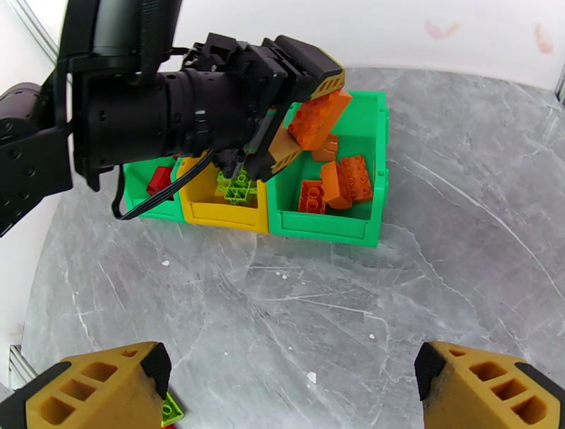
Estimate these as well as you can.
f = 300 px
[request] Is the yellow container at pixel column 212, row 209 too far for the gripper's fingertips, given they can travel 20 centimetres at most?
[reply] Yes.
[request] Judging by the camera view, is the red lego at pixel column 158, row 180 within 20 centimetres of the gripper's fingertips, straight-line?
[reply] No.
